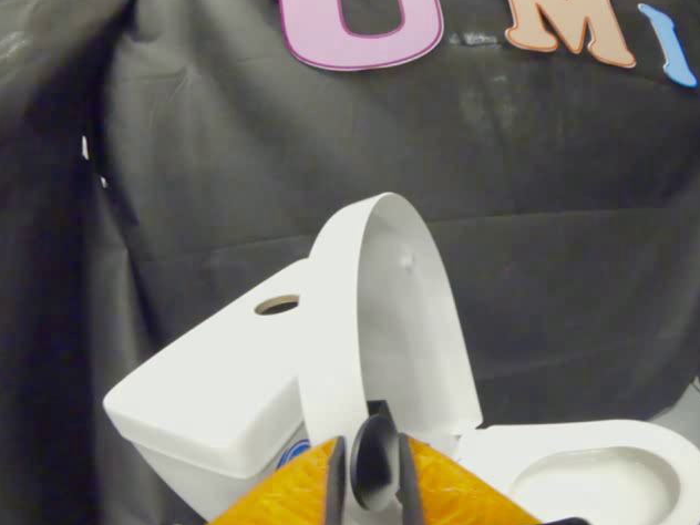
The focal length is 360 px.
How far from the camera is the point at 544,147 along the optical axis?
1.904ft

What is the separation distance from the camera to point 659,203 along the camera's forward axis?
1.999ft

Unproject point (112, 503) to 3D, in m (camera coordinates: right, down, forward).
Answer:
(-0.325, 0.338, 0.287)

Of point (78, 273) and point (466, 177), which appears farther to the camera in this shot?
point (466, 177)

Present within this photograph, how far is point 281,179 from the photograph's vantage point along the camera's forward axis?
590 millimetres

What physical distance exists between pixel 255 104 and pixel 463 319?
1.929 ft

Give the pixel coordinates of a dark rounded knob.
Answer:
(373, 460)

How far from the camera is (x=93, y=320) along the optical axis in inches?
17.61

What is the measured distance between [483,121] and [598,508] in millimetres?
763

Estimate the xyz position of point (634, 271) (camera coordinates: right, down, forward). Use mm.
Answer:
(649, 3, 650)

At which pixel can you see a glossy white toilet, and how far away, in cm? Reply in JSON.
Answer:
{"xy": [603, 487], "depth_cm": 34.1}

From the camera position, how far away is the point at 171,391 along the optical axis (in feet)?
0.61

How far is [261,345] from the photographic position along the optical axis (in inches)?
9.26

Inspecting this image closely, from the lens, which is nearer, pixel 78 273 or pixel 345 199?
pixel 78 273

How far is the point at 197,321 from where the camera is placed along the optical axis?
24.74 inches

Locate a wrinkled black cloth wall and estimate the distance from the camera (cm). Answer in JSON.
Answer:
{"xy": [570, 220], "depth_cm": 62.2}

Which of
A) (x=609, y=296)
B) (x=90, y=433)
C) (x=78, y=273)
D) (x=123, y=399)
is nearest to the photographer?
(x=123, y=399)

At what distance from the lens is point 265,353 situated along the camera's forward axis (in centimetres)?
22.1

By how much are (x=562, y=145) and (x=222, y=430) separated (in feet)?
2.37

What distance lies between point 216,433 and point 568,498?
54.6cm
